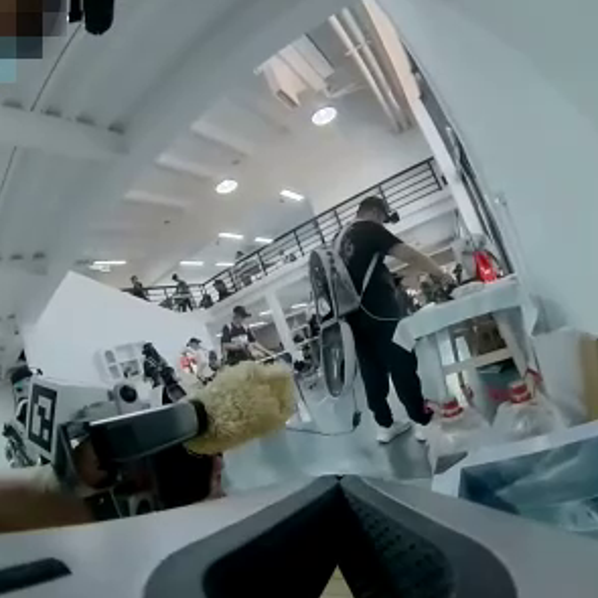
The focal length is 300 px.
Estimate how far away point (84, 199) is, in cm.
197.8
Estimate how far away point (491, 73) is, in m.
0.918
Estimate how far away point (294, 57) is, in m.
3.983
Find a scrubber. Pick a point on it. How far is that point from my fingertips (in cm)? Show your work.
Where the fingertips would meet: at (328, 471), depth ≈ 10.7 cm
Scrubber: at (238, 404), depth ≈ 18.0 cm
Forward = object depth − fingertip depth = 18.0 − 10.7 = 7.3 cm
Right of the fingertips ≈ -6.0 cm
Down from the fingertips ≈ -0.5 cm
Straight-line distance = √(forward² + right² + down²) = √(7.3² + (-6.0)² + (-0.5)²) = 9.5 cm
